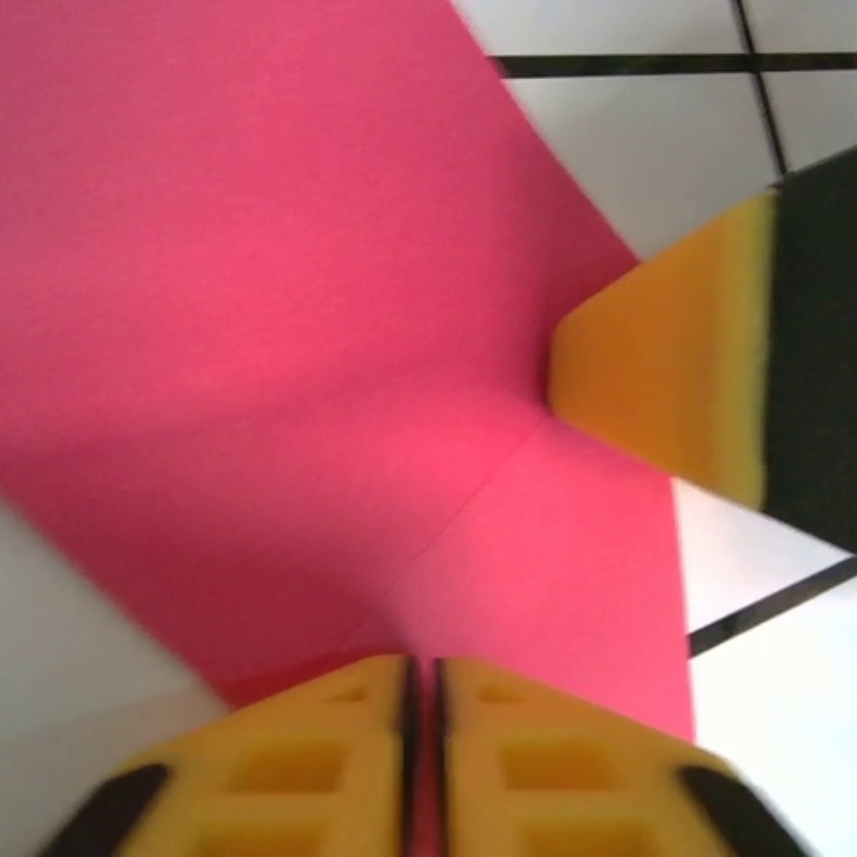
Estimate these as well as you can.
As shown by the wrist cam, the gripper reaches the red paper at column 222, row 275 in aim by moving up.
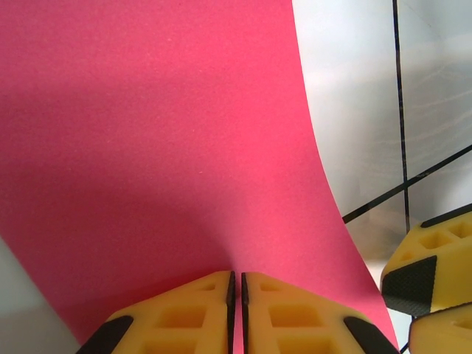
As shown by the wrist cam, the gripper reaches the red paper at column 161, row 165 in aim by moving up.
